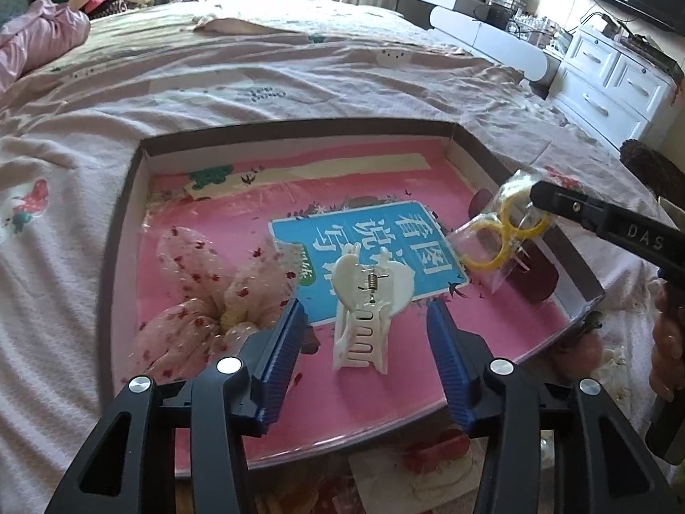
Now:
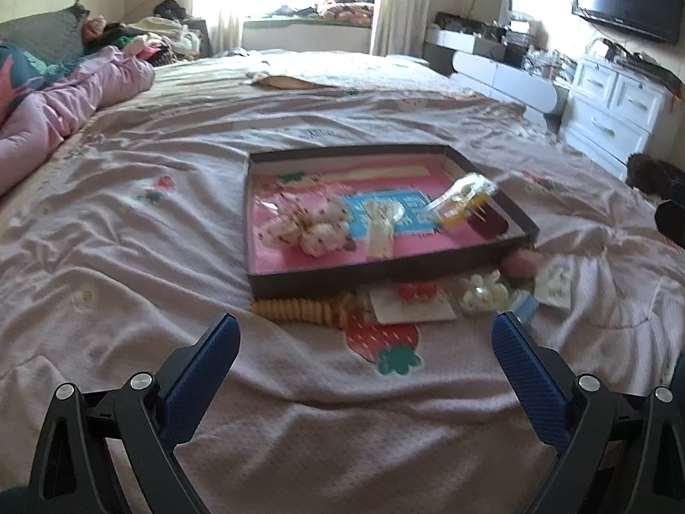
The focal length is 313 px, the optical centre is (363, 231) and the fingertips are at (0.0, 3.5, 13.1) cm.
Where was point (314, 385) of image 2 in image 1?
out of view
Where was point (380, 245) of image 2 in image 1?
[364, 348]
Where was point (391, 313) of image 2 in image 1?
[392, 503]
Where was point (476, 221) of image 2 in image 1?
[515, 271]
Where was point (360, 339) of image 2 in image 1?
out of view
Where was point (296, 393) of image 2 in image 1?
out of view
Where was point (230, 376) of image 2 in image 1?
out of view
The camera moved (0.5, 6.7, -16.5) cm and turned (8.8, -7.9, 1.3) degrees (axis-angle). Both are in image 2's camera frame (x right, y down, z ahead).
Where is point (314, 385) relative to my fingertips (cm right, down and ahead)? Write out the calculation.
Same point in image 1: out of view, so can't triangulate
Depth ≈ 18.2 cm
Right of the camera ≈ -3.2 cm
Down from the camera ≈ 9.9 cm
From the fingertips = (right, down, depth) - fingertips = (-3.2, 9.9, 18.2) - (0.0, 3.5, 13.1) = (-3.2, 6.4, 5.1) cm
If I closed now, would that point be between the fingertips? no
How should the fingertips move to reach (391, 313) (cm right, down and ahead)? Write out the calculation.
Same point in image 1: (392, 503)
Lens distortion: too large to triangulate
Depth ≈ 24.2 cm
Right of the camera ≈ 2.2 cm
Down from the camera ≈ 6.5 cm
From the fingertips = (right, down, depth) - fingertips = (2.2, 6.5, 24.2) - (0.0, 3.5, 13.1) = (2.2, 3.0, 11.1) cm
If I closed now, would that point be between the fingertips? no
